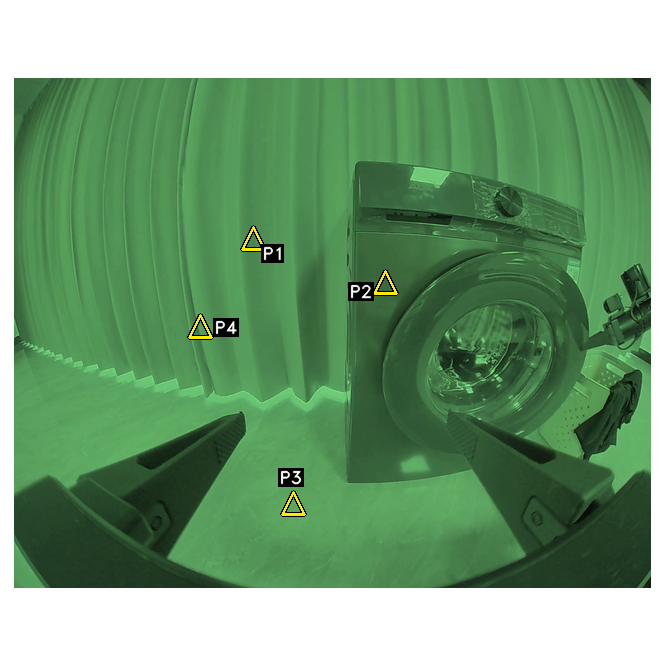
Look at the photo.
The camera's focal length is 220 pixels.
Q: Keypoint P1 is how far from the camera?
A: Close to 28.1 in.
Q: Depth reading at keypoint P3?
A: Depth: 22.4 in.
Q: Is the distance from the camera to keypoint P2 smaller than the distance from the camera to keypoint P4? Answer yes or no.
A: yes
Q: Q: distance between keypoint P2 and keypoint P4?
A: My estimate is 32.3 in.
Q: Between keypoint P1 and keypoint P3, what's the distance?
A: That's roughly 35.0 in.
